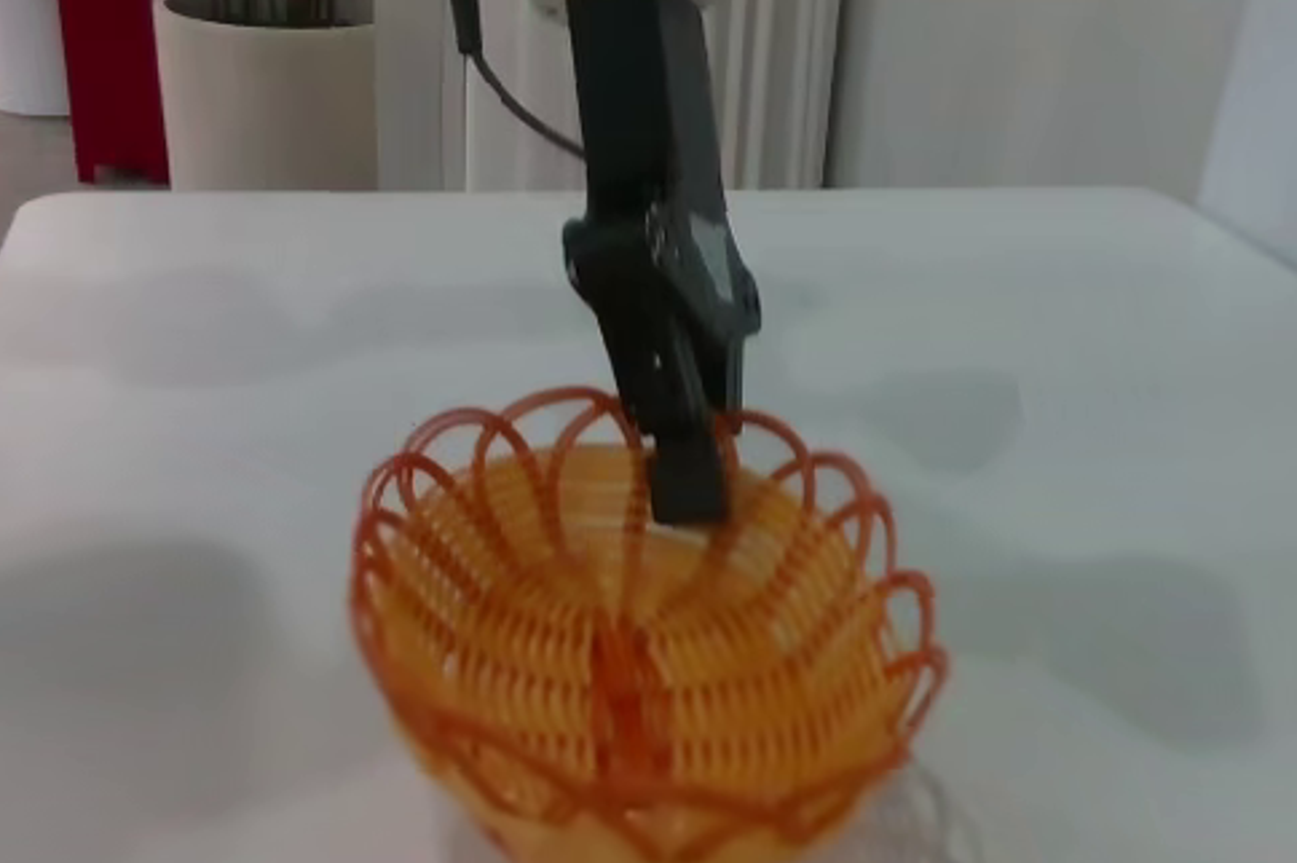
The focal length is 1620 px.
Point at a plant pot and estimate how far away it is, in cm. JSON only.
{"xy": [271, 105], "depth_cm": 225.2}
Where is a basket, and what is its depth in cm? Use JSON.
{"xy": [657, 708], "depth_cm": 40.4}
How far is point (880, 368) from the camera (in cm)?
65.3
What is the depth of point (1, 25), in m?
2.99
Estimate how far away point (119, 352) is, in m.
0.62
